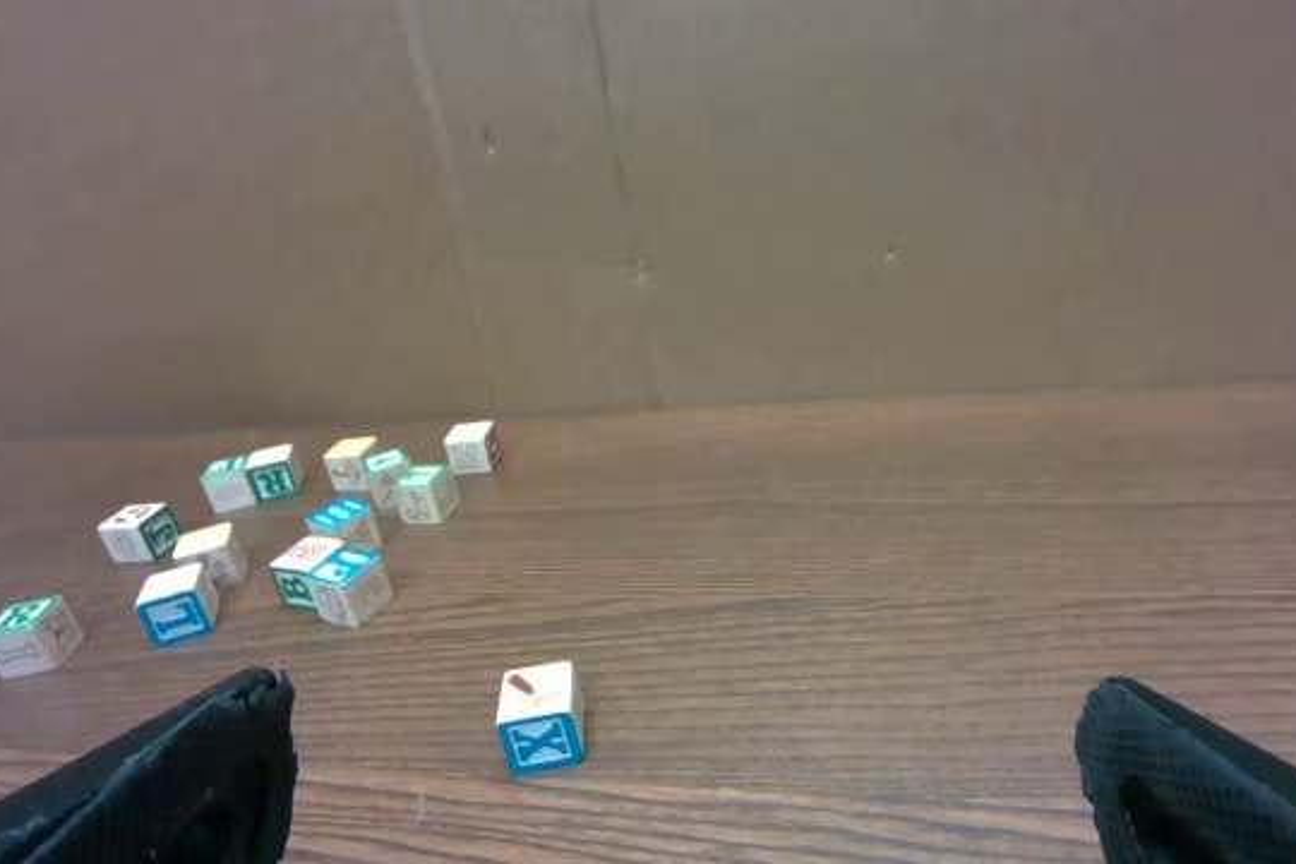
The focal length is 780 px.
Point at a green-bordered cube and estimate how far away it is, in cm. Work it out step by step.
Pixel: (142, 531)
Edge pixels: (127, 506), (153, 558)
Size in the image = √((153 - 127)² + (558 - 506)²) = 58 px
Physical size ≈ 3.9 cm
Distance from the camera = focal length · physical size / size in the image = 780 · 3.9 / 58 = 52.4 cm
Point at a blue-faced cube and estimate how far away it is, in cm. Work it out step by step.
Pixel: (178, 596)
Edge pixels: (167, 573), (188, 639)
Size in the image = √((188 - 167)² + (639 - 573)²) = 69 px
Physical size ≈ 4.0 cm
Distance from the camera = focal length · physical size / size in the image = 780 · 4.0 / 69 = 45.2 cm
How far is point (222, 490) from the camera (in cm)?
57.6
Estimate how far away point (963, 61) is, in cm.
51.3
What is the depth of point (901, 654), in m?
0.36
